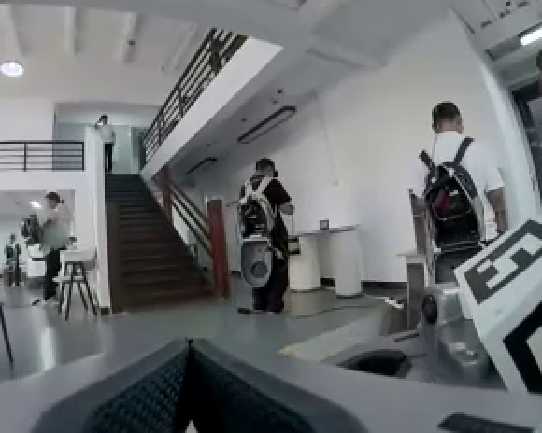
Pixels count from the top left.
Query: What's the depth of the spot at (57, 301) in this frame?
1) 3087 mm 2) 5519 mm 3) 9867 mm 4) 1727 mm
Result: 1)
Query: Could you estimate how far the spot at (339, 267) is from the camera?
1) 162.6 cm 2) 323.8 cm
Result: 2)
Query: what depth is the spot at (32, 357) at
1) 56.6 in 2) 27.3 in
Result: 1)
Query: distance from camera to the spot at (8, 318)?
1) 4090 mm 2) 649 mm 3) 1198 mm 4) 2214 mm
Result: 4)
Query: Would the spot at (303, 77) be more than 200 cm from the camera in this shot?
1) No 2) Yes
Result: 2)
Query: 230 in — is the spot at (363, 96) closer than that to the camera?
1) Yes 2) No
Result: 1)
